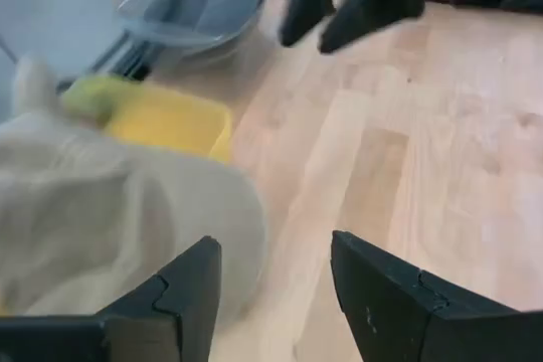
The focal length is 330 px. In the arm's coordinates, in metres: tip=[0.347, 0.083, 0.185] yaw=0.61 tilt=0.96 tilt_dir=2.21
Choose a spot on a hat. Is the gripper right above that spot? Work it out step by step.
Hat: at (91, 231)
Going straight down, the gripper lands at: (265, 340)
Error right in the image ≈ -0.103 m
Error up in the image ≈ 0.039 m
Image right, in the arm's axes = (cos(yaw), sin(yaw)) = (cos(0.61), sin(0.61)) = (0.820, 0.573)
Image up, in the arm's axes = (-sin(yaw), cos(yaw)) = (-0.573, 0.820)
Move = error right × image right + error up × image up = -0.103 × (0.820, 0.573) + 0.039 × (-0.573, 0.820) = (-0.107, -0.027) m
Target = tip + move = (0.347, 0.083) + (-0.107, -0.027) = (0.240, 0.056) m
Length of the move = √((-0.107)² + (-0.027)²) = 0.110 m
Lined up (within 0.02 m)? 0.110 ≥ 0.02, so no
